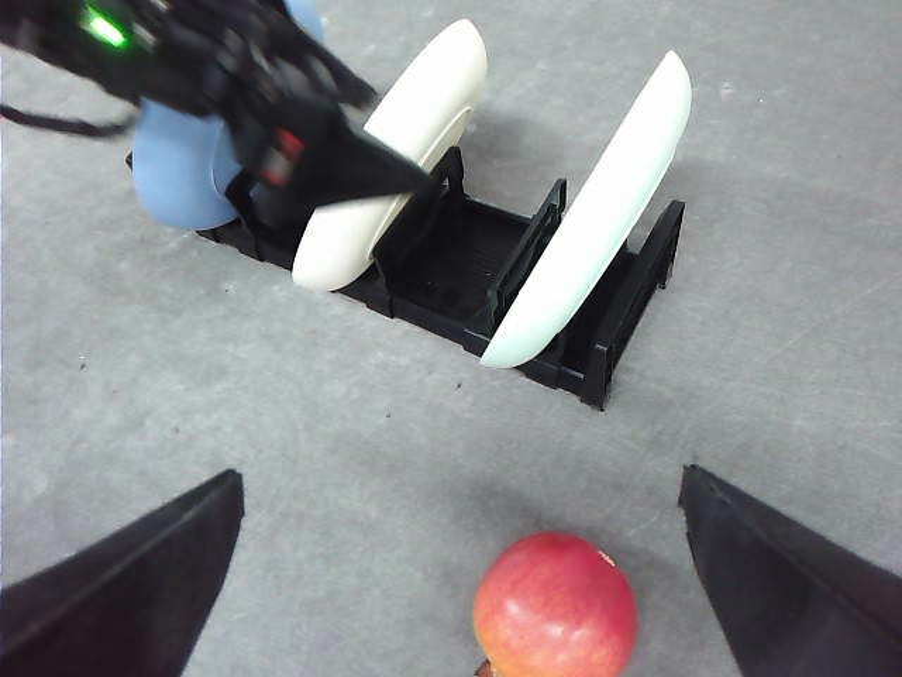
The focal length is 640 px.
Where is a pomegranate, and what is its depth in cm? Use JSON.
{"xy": [554, 608], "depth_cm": 29.5}
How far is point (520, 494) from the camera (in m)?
0.398
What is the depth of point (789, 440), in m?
0.389
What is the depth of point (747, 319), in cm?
43.4
